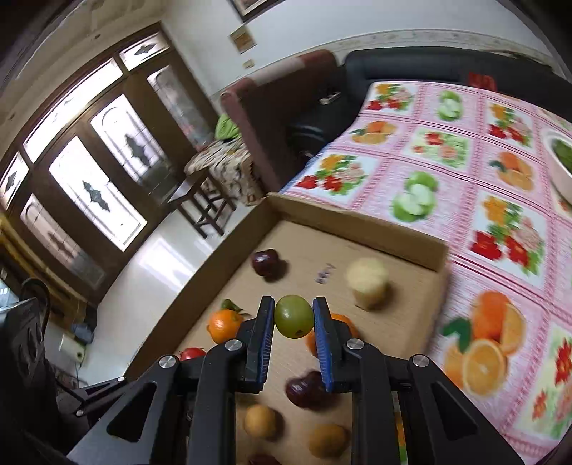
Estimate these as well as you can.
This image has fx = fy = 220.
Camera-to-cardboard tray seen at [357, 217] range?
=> 18.5 cm
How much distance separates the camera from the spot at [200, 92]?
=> 234.2 cm
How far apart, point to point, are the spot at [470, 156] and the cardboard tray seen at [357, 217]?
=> 22.1 cm
